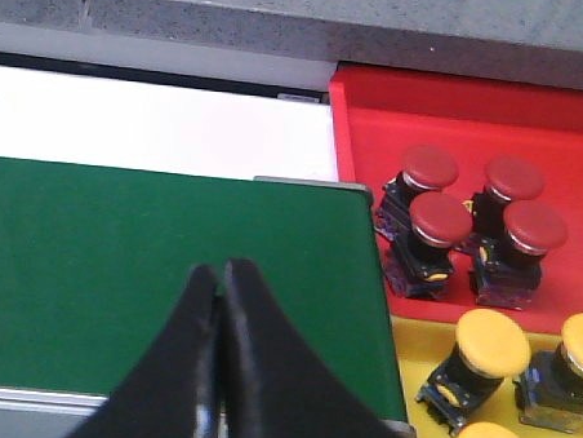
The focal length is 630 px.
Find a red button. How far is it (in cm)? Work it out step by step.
Pixel: (441, 219)
Endpoints: (417, 196), (461, 240)
Span in pixels = √((461 - 417)² + (240 - 196)²) = 62 px
Actual span ≈ 3.6 cm
Depth = focal length × actual span / span in pixels = 630 × 3.6 / 62 = 36.6 cm
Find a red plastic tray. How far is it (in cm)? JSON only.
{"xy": [575, 135], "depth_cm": 57.8}
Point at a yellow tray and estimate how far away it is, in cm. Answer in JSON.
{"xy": [423, 341], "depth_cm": 39.9}
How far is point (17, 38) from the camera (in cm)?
57.1
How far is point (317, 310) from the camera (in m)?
0.35
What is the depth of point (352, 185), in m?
0.41
